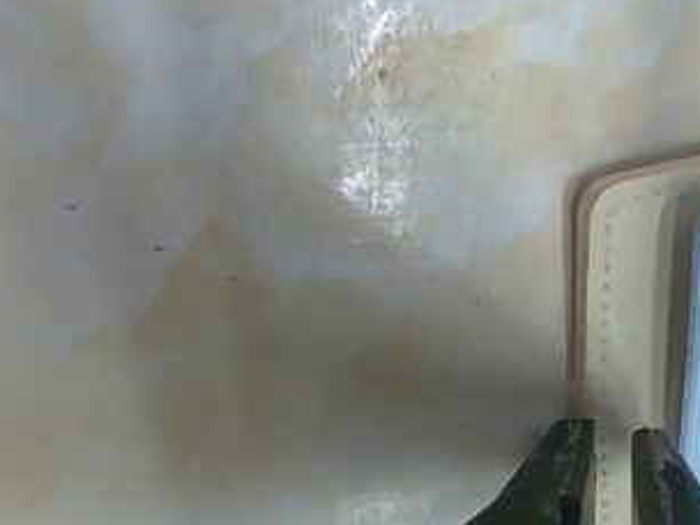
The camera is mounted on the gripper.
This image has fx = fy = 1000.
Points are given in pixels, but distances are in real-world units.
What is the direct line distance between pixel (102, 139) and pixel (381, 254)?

The distance separating pixel (102, 139) and pixel (381, 254) is roughly 0.033 m.

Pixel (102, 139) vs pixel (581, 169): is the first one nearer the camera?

Yes.

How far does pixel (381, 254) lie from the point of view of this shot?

The camera is separated from pixel (381, 254) by 0.123 m.

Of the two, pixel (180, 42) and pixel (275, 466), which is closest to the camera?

For pixel (180, 42) versus pixel (275, 466), closer to the camera is pixel (180, 42).

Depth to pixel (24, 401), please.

In camera coordinates, pixel (24, 401) has a depth of 0.114 m.

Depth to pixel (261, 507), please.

The estimated depth of pixel (261, 507) from the camera is 0.130 m.

